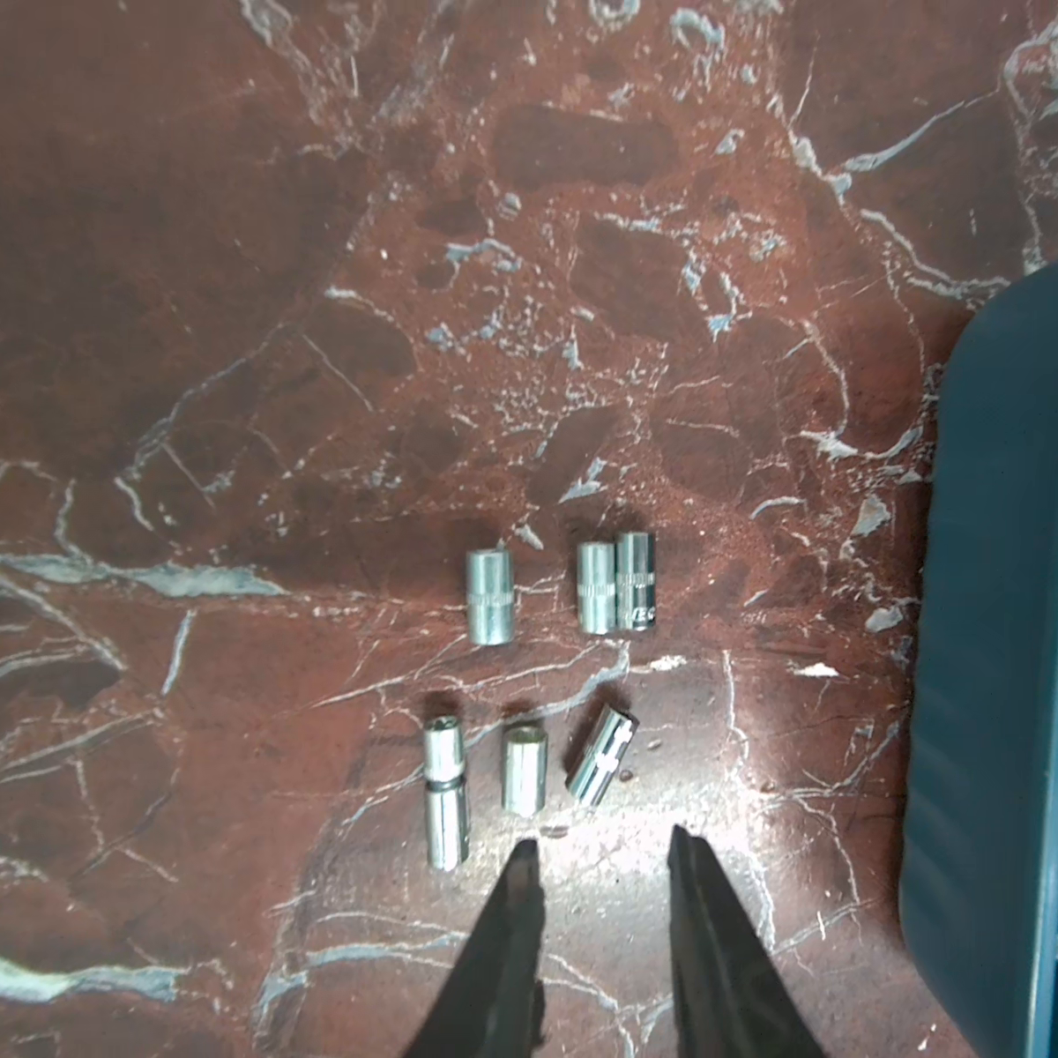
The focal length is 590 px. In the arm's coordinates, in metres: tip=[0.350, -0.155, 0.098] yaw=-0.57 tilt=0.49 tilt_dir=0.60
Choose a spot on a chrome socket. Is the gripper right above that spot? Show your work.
Chrome socket: pixel (613, 733)
Going straight down, the gripper lands at: (553, 702)
Error right in the picture ~ 0.015 m
Error up in the picture ~ -0.006 m
Picture right, in the arm's axes = (cos(yaw), sin(yaw)) = (cos(-0.57), sin(-0.57)) = (0.842, -0.540)
Picture up, in the arm's axes = (-sin(yaw), cos(yaw)) = (0.540, 0.842)
Move = error right * picture right + error up * picture up = 0.015 * (0.842, -0.540) + (-0.006) * (0.540, 0.842) = (0.009, -0.013) m
Goal = tip + move = (0.350, -0.155) + (0.009, -0.013) = (0.359, -0.168) m
Distance to move = sqrt(0.009**2 + (-0.013)**2) = 0.016 m
Lined up (within 0.02 m)? 0.016 < 0.02, so yes
